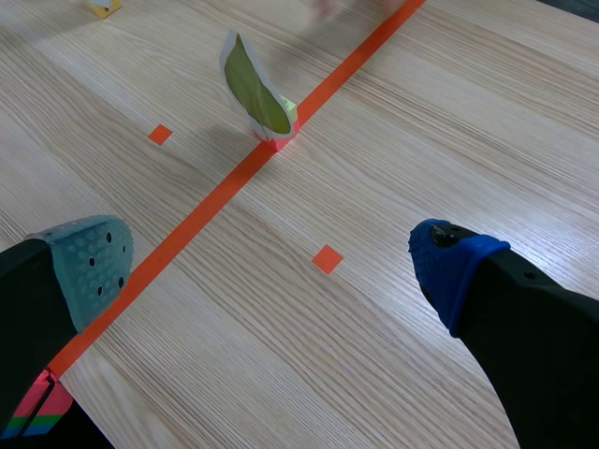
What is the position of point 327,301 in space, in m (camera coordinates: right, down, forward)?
(0.018, 0.065, 0.302)

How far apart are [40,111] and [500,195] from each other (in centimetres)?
48.8

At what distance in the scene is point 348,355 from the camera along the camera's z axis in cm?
28.4

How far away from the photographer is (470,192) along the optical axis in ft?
1.090

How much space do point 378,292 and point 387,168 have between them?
4.67 inches

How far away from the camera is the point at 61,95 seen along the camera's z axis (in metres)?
0.410

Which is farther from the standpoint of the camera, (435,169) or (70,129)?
(70,129)

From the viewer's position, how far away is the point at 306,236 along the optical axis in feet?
1.068

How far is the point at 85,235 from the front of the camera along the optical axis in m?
0.094

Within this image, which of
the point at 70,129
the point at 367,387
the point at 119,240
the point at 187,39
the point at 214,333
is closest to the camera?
the point at 119,240

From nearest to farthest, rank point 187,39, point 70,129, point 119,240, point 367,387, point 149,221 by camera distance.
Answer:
point 119,240
point 367,387
point 149,221
point 70,129
point 187,39

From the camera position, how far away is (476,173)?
0.340m

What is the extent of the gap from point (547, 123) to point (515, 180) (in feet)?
0.250

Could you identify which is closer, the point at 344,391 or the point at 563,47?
the point at 344,391

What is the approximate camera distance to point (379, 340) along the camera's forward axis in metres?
0.287

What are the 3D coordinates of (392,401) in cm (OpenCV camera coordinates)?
(6.5, 13.3, 26.9)

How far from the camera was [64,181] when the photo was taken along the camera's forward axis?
364mm

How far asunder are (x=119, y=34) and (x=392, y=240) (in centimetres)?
41.3

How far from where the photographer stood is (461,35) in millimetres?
410

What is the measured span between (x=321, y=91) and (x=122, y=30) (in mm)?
269

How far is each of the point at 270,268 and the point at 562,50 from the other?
1.281 ft

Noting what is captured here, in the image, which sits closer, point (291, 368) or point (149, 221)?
point (291, 368)

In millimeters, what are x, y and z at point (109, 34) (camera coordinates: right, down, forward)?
(-243, -234, 446)
